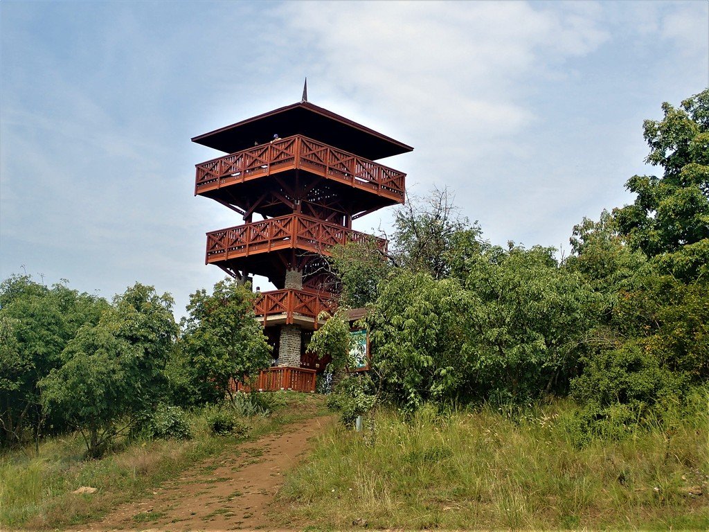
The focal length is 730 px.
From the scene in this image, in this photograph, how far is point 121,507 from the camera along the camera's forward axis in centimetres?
1541

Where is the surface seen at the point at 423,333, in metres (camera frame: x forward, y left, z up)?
(17.20, -1.62, -1.58)

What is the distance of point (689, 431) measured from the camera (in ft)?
40.3

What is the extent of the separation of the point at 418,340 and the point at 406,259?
917 cm

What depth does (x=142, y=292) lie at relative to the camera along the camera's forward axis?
70.8 ft

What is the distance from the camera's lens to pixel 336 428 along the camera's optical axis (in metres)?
17.8

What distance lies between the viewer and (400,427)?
15.3m

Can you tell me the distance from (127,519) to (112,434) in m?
6.72

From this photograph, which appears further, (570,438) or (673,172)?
(673,172)

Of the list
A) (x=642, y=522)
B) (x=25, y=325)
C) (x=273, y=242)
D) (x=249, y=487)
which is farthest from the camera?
(x=273, y=242)

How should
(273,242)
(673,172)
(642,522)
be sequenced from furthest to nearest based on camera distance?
(273,242) > (673,172) > (642,522)

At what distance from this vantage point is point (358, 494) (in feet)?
42.9

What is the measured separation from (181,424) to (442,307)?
8.46 metres

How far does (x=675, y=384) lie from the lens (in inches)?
527

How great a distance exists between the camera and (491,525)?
10.9 m

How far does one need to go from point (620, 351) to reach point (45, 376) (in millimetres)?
17854

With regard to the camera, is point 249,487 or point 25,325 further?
point 25,325

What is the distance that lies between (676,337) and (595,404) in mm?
1981

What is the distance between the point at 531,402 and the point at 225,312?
11.3m

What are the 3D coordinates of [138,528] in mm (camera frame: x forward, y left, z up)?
(13570, 4006, -4852)

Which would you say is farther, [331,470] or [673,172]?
[673,172]

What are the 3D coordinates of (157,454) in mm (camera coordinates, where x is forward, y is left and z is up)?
(18812, 5056, -4842)

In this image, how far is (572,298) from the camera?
1614cm
